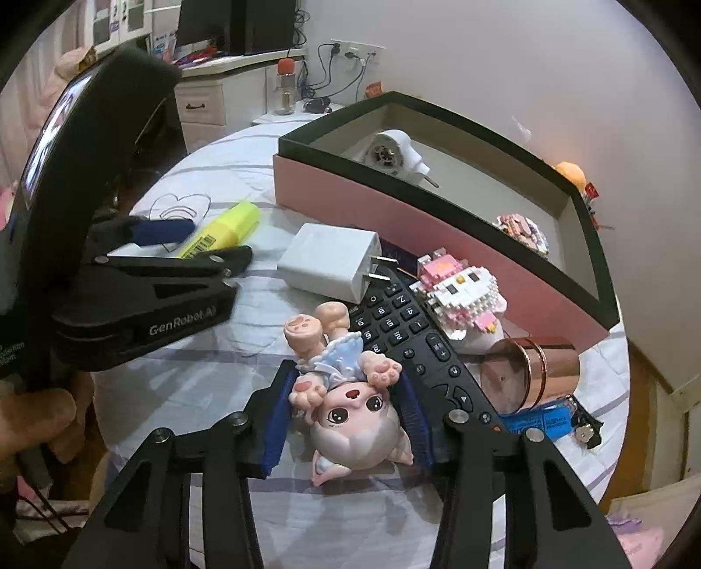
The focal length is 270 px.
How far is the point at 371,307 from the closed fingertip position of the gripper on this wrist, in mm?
40

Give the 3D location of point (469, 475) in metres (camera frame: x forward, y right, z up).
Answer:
(0.051, 0.031, -0.043)

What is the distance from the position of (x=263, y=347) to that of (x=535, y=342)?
15.1cm

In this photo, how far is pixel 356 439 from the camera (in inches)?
3.70

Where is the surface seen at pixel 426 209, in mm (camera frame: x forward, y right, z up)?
(150, 48, 54)

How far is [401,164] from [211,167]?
0.597 ft

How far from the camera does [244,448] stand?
66 millimetres

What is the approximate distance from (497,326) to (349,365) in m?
0.101

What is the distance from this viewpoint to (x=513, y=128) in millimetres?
709

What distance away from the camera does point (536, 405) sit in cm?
11.0

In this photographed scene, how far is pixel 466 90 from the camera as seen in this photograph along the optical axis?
0.749 meters

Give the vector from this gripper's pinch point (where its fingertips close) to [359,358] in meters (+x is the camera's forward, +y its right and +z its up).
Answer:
(-0.016, 0.005, 0.012)

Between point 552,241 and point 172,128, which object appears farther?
point 172,128

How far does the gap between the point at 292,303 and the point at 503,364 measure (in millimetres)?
130

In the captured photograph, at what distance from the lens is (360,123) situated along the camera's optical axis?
0.818ft

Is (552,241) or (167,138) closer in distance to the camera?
(552,241)

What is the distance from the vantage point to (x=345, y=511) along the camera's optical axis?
9.9 centimetres

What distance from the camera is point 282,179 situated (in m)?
0.183

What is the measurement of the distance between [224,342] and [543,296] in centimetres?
19.9

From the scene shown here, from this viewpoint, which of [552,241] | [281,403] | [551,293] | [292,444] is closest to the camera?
[281,403]

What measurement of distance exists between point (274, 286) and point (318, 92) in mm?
1309

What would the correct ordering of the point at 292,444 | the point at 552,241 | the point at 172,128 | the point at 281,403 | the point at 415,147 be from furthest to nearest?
the point at 172,128, the point at 415,147, the point at 552,241, the point at 292,444, the point at 281,403

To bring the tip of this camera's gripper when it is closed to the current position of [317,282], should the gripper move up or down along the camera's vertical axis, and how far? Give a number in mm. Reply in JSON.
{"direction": "up", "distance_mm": 46}

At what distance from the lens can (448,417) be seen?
0.074 m

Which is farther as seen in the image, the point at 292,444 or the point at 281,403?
the point at 292,444

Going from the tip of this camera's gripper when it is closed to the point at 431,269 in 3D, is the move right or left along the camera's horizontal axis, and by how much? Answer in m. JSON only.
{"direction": "right", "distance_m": 0.048}

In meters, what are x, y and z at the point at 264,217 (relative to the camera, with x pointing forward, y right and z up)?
(0.193, -0.062, 0.063)
